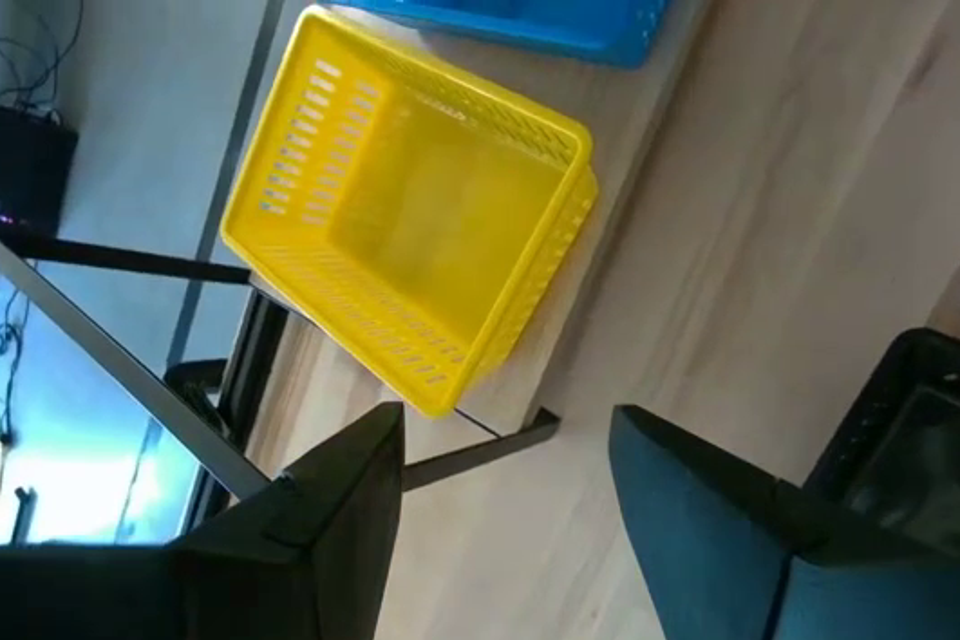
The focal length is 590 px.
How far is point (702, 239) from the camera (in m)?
0.263
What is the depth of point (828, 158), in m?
0.237
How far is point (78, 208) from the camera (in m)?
2.289
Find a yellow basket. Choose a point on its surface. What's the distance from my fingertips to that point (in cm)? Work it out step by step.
Where the fingertips would meet: pixel (519, 433), depth ≈ 11.0 cm
Yellow basket: pixel (414, 192), depth ≈ 29.2 cm
Forward = object depth - fingertip depth = 29.2 - 11.0 = 18.2 cm
Right of the fingertips ≈ -3.5 cm
Down from the fingertips ≈ -8.8 cm
Distance = √(forward² + right² + down²) = √(18.2² + (-3.5)² + (-8.8)²) = 20.5 cm
